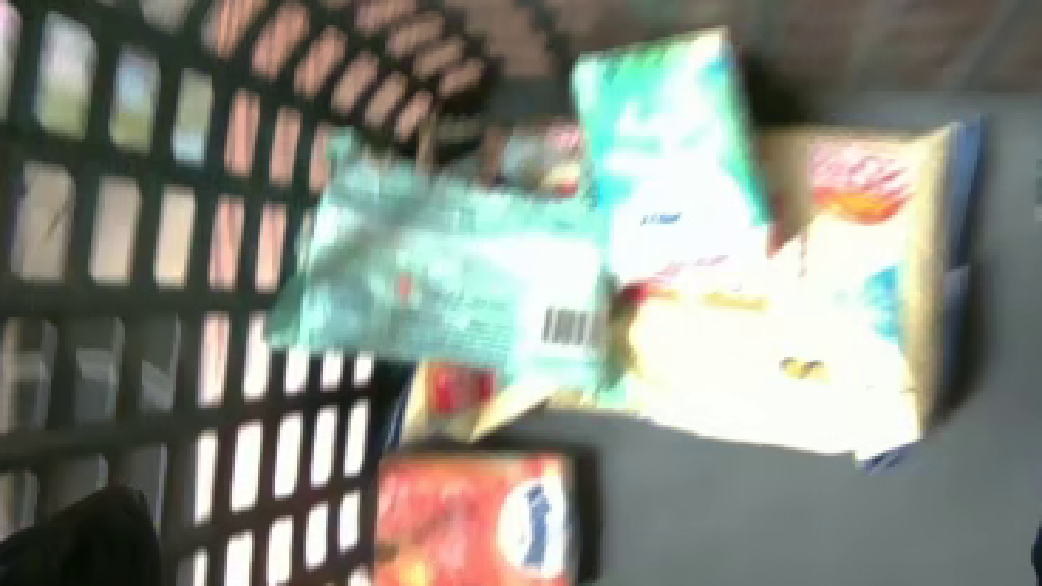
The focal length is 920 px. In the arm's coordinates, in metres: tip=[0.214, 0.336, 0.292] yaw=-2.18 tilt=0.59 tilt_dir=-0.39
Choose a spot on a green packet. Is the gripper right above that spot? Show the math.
Green packet: pixel (451, 273)
Going straight down, the gripper lands at: (675, 388)
Gap right in the picture ~ -0.071 m
Gap up in the picture ~ 0.038 m
Picture right, in the arm's axes = (cos(yaw), sin(yaw)) = (cos(-2.18), sin(-2.18)) = (-0.572, -0.820)
Picture up, in the arm's axes = (-sin(yaw), cos(yaw)) = (0.820, -0.572)
Move = gap right * picture right + gap up * picture up = -0.071 * (-0.572, -0.820) + 0.038 * (0.820, -0.572) = (0.072, 0.036) m
Goal = tip + move = (0.214, 0.336) + (0.072, 0.036) = (0.286, 0.372) m
Length of the move = sqrt(0.072**2 + 0.036**2) = 0.080 m
Lined up (within 0.02 m)? 0.080 >= 0.02, so no
